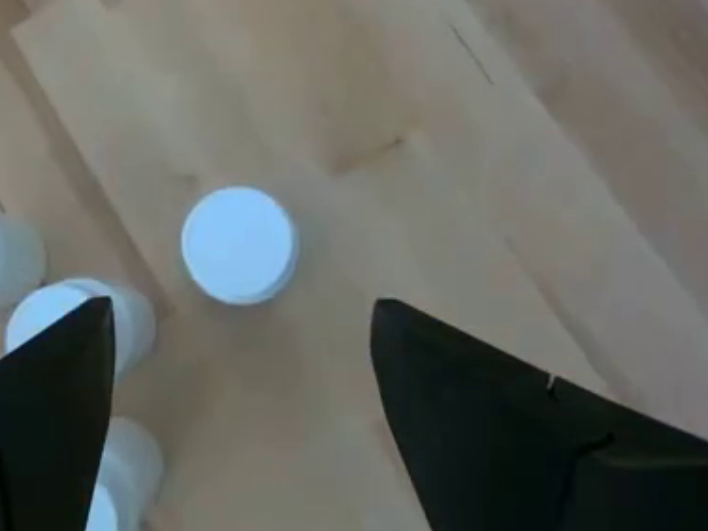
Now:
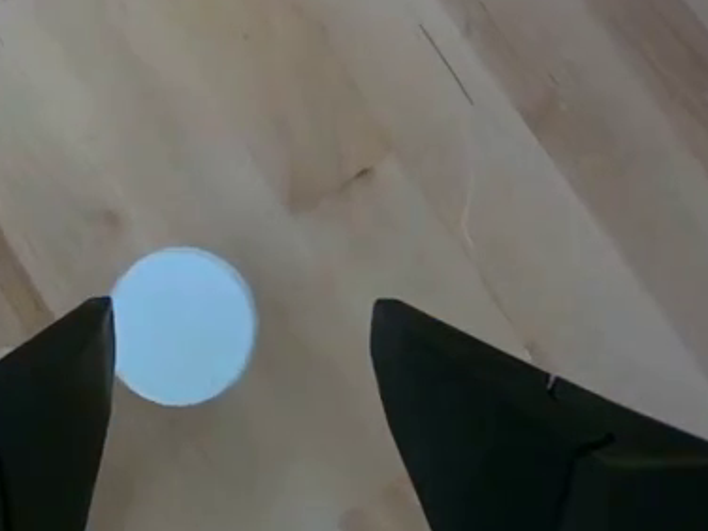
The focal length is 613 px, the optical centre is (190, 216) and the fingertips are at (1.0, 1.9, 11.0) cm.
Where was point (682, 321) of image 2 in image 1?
[685, 270]
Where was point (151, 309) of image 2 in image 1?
[216, 230]
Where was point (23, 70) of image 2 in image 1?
[120, 66]
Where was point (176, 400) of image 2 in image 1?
[234, 294]
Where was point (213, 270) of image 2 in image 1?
[263, 204]
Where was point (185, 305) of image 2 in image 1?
[240, 226]
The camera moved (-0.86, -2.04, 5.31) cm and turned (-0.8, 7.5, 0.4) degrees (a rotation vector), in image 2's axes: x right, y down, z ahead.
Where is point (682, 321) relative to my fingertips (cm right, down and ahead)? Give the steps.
In image 1: (685, 270)
Lens distortion: small
Without the rotation = (685, 270) rotated by (0.8, -7.5, -0.4) degrees = (564, 254)
Disparity in x = 564 - 682 = -118 px
Pixels from centre = 564 - 190 = 374 px
Depth = (focal length * move right - pixels from centre * move ahead) / disparity = (613 * (-0.86) - 374 * 5.31) / (-118) = (-527.18 - 1985.94) / (-118) = -2513.12 / (-118) = 21.3 cm
Right of the camera ~ 17.4 cm
Down from the camera ~ 3.7 cm
From the fingertips = (right, down, depth) - fingertips = (17.4, 3.7, 21.3) - (1.0, 1.9, 11.0) = (16.4, 1.8, 10.3) cm
Between the fingers? no
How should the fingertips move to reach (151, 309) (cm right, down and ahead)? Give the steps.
In image 1: (216, 230)
Lens distortion: small
Without the rotation = (216, 230) rotated by (0.8, -7.5, -0.4) degrees = (136, 222)
Disparity in y = 222 - 309 = -87 px
Pixels from centre = 222 - 216 = 6 px
Depth = (focal length * move down - pixels from centre * move ahead) / disparity = (613 * (-2.04) - 6 * 5.31) / (-87) = (-1250.52 - 31.86) / (-87) = -1282.38 / (-87) = 14.7 cm
Right of the camera = (x - centre x) * depth / focal length = (151 - 190) * 14.7 / 613 = -0.9 cm
Down from the camera = (y - centre y) * depth / focal length = (309 - 216) * 14.7 / 613 = 2.2 cm
From the fingertips = (right, down, depth) - fingertips = (-0.9, 2.2, 14.7) - (1.0, 1.9, 11.0) = (-1.9, 0.3, 3.7) cm
Between the fingers? no
